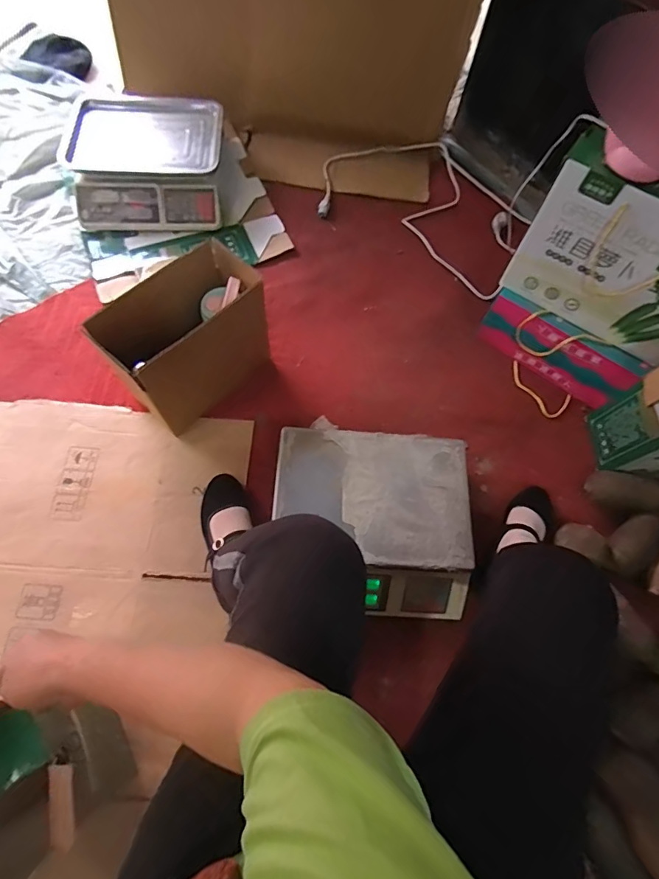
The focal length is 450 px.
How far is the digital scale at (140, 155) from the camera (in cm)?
108.8
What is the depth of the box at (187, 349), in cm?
83.1
